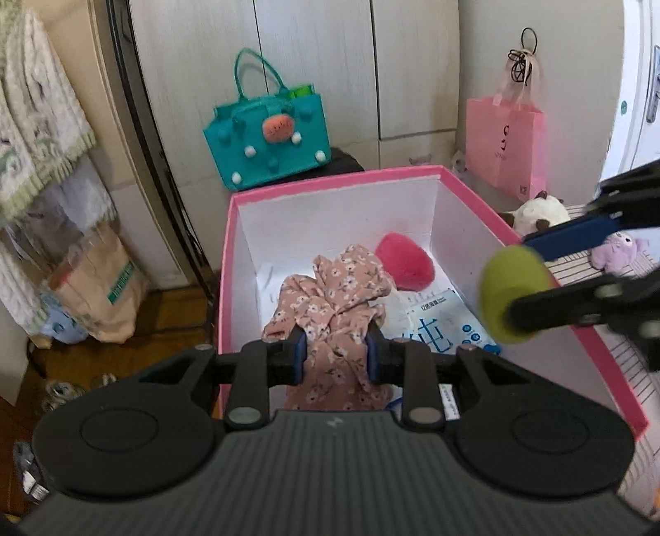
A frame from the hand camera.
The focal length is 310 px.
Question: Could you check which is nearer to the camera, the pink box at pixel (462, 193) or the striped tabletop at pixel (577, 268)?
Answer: the pink box

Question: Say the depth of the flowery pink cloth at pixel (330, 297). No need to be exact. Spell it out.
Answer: one hundred fifty-three millimetres

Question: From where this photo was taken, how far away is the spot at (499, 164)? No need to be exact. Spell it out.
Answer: eight hundred eight millimetres

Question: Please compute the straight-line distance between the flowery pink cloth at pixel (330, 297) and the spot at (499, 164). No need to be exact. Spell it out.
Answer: eight hundred seventy-seven millimetres

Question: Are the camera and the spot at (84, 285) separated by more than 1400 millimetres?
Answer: no

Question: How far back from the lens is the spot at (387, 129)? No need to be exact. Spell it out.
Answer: one thousand ten millimetres

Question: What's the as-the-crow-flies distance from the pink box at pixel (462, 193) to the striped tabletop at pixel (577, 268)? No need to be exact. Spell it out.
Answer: two hundred twenty-three millimetres

